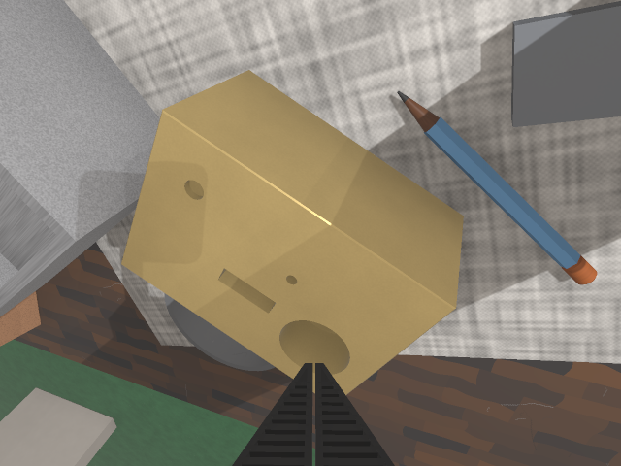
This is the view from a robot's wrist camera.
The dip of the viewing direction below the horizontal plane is 52 degrees.
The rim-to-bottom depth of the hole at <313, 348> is 2.5 centimeters.
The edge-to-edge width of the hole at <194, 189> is 0.8 centimeters.
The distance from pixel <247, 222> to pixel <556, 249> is 13.0 centimeters.
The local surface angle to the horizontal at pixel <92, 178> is 90 degrees.
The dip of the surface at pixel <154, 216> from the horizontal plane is 0 degrees.
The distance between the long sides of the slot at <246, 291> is 0.8 centimeters.
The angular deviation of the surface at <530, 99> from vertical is 90 degrees.
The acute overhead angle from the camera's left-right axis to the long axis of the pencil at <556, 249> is 38 degrees.
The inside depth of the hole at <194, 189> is 0.3 centimeters.
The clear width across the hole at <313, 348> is 3.2 centimeters.
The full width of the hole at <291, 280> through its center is 0.5 centimeters.
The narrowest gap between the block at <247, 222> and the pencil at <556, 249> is 1.6 centimeters.
